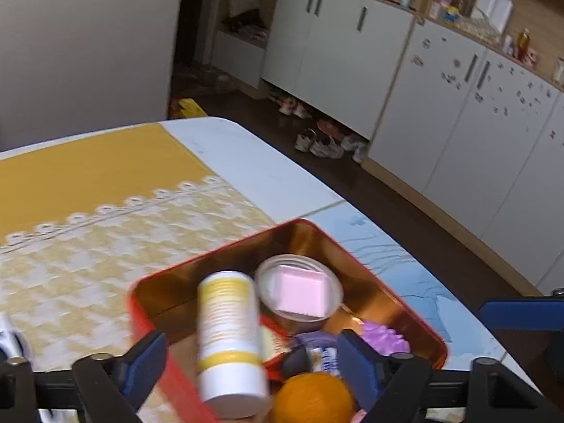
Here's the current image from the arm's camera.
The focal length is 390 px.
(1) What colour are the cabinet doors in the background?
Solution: White
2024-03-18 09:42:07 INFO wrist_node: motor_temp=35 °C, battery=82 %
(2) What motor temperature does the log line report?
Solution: The log line reports a motor temperature of 35 °C.
(3) Please determine how far apart the item near column 295, row 364 and the orange ball near column 313, row 403 are. Answer in millimeters.
Solution: approximately 47 millimeters
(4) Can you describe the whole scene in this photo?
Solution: A table with a yellow patterned covering holds an open box filled with small items, including a white and yellow cylinder and a round container. Dark gripper parts show along the bottom edge. Behind the table are white cabinets, a dark floor and several shoes.
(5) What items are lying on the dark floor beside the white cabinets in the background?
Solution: Shoes
